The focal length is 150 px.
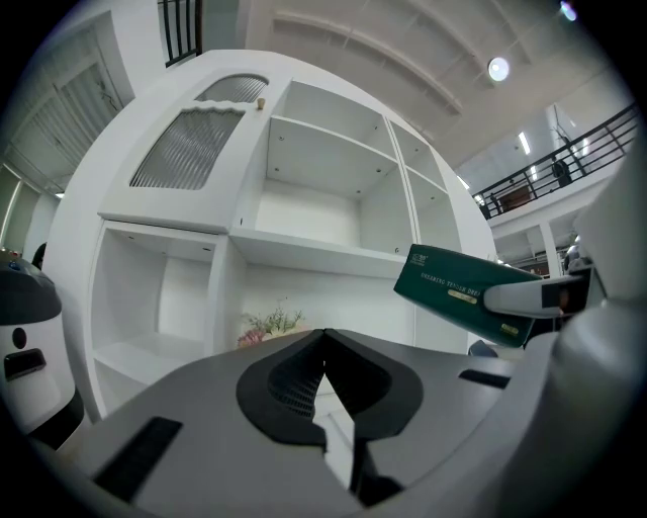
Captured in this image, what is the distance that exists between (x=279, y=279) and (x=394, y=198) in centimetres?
42.4

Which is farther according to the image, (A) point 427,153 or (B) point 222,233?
(A) point 427,153

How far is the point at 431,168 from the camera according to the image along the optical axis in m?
0.568

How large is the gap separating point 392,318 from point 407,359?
1.924ft

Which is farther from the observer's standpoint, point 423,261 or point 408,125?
point 408,125

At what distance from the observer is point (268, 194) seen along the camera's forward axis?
1.634ft

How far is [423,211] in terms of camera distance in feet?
2.009

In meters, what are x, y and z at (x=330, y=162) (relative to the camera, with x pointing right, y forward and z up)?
(0.022, 0.430, 0.297)

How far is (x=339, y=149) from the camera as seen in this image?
14.99 inches

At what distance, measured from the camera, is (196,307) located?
1.136ft

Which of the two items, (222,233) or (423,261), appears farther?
(222,233)

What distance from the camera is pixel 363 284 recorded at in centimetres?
54.4

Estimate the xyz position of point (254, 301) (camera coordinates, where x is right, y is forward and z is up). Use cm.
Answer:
(-19.8, 41.1, -12.9)

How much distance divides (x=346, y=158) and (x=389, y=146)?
194 millimetres

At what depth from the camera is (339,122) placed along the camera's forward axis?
0.540 metres

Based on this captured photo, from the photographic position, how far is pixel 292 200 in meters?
0.525

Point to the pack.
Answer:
(466, 293)

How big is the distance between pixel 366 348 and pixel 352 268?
35.1 centimetres
